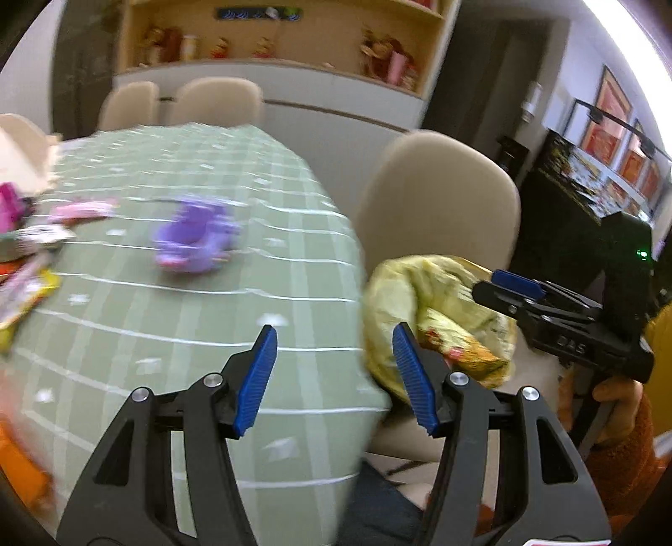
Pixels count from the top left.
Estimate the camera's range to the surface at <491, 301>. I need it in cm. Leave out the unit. 16.6
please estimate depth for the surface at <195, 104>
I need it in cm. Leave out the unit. 72.7
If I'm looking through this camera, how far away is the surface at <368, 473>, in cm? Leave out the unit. 32.2
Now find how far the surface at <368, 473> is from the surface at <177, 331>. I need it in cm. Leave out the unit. 37.4
